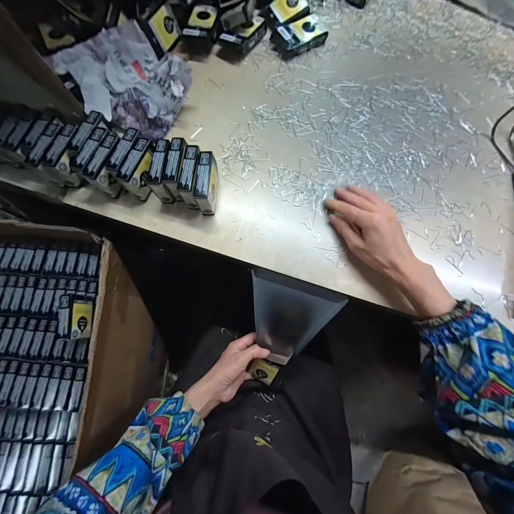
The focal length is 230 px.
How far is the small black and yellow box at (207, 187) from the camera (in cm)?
35.0
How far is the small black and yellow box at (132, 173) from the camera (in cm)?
35.6
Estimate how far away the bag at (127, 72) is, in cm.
39.6
